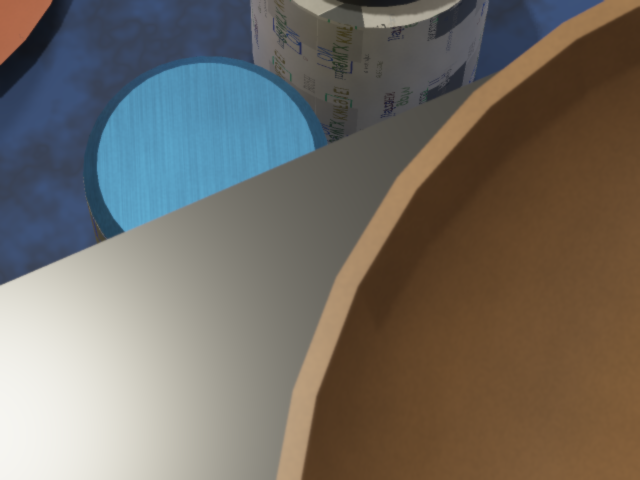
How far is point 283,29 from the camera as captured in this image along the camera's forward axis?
0.628 m

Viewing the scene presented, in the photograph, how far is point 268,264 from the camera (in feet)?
1.054

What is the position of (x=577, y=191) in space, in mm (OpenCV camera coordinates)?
(37, -7, 298)

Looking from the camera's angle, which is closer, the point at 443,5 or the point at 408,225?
the point at 408,225

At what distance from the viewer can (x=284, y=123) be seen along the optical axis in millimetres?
560

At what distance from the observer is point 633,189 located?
0.302 metres

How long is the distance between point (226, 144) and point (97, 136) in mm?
35

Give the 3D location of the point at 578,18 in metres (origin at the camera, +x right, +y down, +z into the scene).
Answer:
(0.035, -0.030, 0.283)

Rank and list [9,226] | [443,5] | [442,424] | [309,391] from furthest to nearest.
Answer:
[9,226] > [443,5] > [442,424] > [309,391]

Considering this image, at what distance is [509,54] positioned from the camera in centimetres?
70.4

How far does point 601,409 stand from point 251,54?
41.2 centimetres

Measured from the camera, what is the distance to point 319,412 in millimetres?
264

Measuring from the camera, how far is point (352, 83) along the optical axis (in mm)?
638

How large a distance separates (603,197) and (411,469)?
49 millimetres

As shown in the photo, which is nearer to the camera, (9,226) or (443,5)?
(443,5)

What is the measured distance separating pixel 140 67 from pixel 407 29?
128 millimetres

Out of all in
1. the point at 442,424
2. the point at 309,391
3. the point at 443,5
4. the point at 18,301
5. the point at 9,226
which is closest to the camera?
the point at 309,391

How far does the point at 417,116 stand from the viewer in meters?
0.331

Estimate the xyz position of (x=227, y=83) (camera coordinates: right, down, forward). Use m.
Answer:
(-0.025, -0.042, 0.564)

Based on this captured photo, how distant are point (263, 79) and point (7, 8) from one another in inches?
6.22

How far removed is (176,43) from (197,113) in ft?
0.484

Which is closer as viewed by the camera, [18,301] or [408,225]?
[408,225]

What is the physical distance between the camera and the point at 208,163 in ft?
1.822
